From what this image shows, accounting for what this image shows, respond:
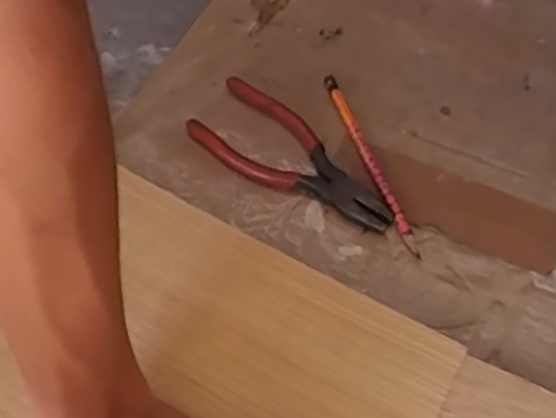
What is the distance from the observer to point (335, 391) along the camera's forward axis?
0.371 metres

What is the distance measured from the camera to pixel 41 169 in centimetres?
22.5

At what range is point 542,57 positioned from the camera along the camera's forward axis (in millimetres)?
504

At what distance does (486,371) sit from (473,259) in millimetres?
74

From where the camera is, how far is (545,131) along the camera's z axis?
0.455m

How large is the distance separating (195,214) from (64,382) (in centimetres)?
16.3

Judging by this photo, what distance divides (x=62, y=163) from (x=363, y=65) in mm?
322

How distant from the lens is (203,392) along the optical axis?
37.2 cm

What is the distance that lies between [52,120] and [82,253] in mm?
63

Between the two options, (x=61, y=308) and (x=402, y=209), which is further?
(x=402, y=209)

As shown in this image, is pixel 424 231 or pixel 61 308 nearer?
pixel 61 308

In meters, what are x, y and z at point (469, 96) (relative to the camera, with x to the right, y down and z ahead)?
(0.146, -0.085, 0.481)

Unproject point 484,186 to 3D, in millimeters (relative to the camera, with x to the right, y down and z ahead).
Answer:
(143, -16, 440)

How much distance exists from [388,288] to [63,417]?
20.8cm

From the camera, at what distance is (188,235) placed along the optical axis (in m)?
0.421

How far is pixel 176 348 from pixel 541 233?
246 mm

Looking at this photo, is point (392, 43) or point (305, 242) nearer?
point (305, 242)

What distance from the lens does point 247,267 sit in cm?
41.2

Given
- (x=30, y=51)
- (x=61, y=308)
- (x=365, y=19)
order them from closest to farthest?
1. (x=30, y=51)
2. (x=61, y=308)
3. (x=365, y=19)

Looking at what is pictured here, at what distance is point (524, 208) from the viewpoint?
0.428 m

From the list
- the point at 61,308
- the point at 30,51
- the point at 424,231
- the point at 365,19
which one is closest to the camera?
the point at 30,51

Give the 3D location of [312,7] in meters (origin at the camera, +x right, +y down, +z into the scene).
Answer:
(0.028, -0.166, 0.526)

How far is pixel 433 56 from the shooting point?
0.501 meters
